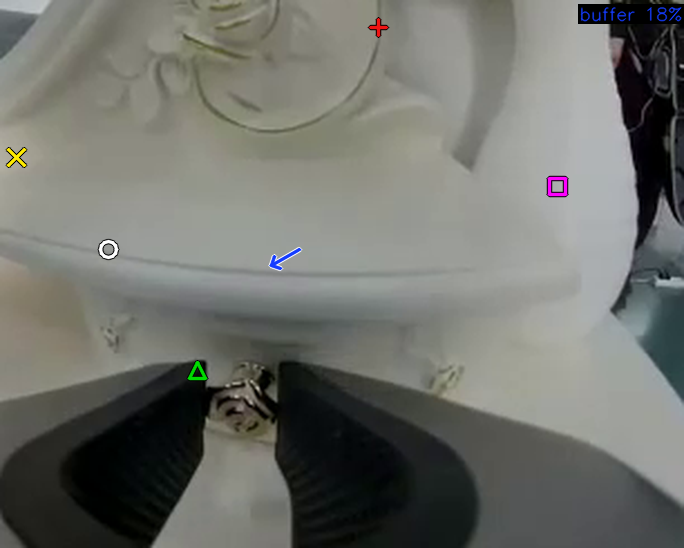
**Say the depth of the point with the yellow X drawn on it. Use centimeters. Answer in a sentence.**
Relative to the camera, the point with the yellow X drawn on it sits at a depth of 19.6 cm.

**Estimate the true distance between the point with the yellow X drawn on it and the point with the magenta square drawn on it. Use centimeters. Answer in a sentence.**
Going straight from the point with the yellow X drawn on it to the point with the magenta square drawn on it covers 39.3 cm.

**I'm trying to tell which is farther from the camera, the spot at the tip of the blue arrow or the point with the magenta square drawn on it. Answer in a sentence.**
Depth comparison of the spot at the tip of the blue arrow and the point with the magenta square drawn on it: the farther is the point with the magenta square drawn on it.

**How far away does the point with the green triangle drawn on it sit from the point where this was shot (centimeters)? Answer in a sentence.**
The camera sees the point with the green triangle drawn on it at a depth of 9.8 cm.

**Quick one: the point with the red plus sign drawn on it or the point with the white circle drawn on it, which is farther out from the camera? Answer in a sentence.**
In terms of distance to the camera, between the point with the white circle drawn on it and the point with the red plus sign drawn on it the larger belongs to the point with the red plus sign drawn on it.

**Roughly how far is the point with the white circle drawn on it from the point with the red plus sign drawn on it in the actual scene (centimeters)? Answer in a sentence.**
The actual distance between the point with the white circle drawn on it and the point with the red plus sign drawn on it is close to 17.2 cm.

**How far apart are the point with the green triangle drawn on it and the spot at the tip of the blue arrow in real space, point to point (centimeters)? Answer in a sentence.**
The segment joining the point with the green triangle drawn on it and the spot at the tip of the blue arrow has a length of 4.3 cm.

